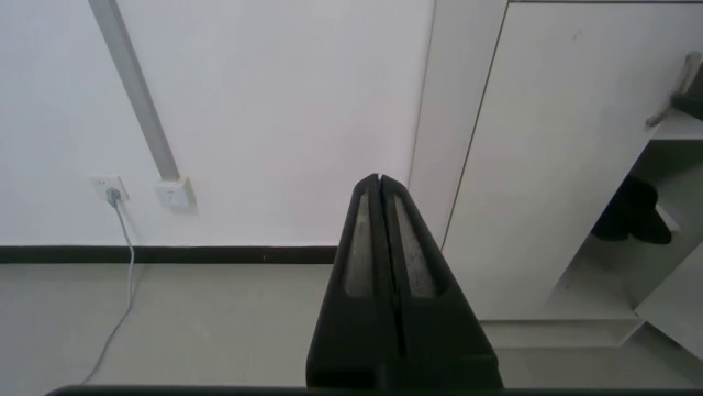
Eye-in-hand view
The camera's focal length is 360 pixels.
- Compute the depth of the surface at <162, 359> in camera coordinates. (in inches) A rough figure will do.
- 35 inches.
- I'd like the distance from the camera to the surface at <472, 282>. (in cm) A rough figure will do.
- 72 centimeters.
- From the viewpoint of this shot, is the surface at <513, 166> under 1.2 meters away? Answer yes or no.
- Yes.
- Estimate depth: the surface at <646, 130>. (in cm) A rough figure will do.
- 50 centimeters.
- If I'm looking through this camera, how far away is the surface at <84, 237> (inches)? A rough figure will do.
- 40 inches.
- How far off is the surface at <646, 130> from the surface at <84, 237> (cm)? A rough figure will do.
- 130 centimeters.
